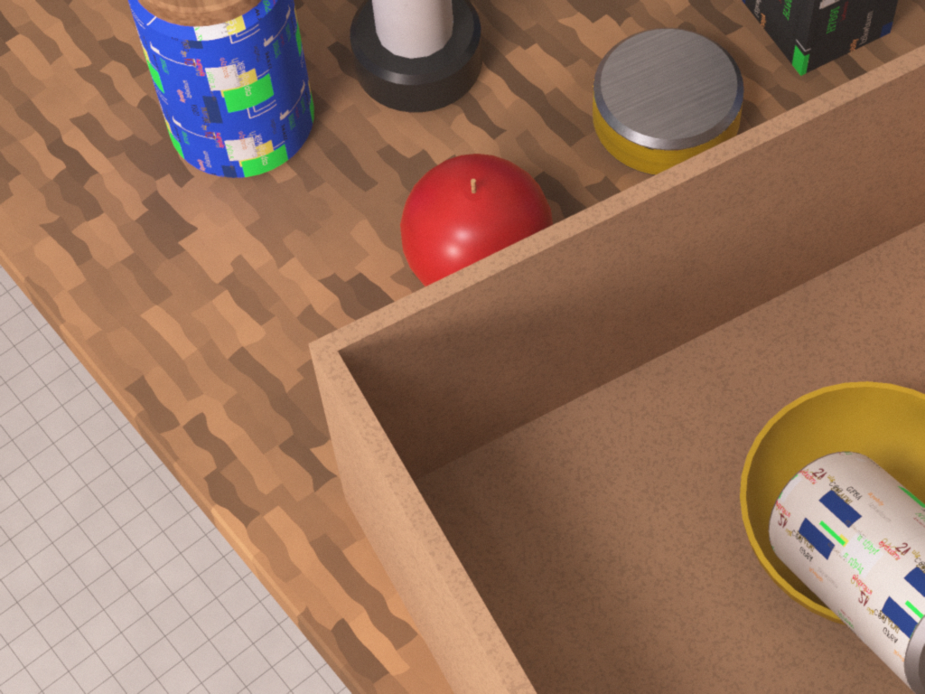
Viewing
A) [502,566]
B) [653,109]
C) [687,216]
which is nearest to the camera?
[687,216]

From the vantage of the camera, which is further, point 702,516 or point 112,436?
point 112,436

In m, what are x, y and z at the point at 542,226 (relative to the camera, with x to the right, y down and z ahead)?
(0.042, -0.064, 1.020)

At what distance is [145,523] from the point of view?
204.2 cm

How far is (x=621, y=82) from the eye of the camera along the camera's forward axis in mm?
1089

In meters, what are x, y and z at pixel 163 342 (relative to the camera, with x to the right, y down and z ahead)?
(-0.165, -0.003, 1.061)

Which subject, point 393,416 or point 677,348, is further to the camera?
point 677,348

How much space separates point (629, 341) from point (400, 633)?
0.629 feet

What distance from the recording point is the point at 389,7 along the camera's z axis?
1068mm

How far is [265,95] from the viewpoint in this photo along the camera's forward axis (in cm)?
104.8

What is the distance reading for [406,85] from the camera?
3.610ft

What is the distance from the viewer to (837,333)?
1.04 m

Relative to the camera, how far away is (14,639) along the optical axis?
78.17 inches

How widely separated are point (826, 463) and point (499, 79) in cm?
34.1

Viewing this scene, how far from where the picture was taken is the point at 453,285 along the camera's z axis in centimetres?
87.3

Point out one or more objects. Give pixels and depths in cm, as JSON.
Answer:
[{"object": "can", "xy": [666, 98], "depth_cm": 108.2}]

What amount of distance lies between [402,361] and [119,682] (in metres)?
1.16

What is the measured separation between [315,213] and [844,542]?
0.38 m
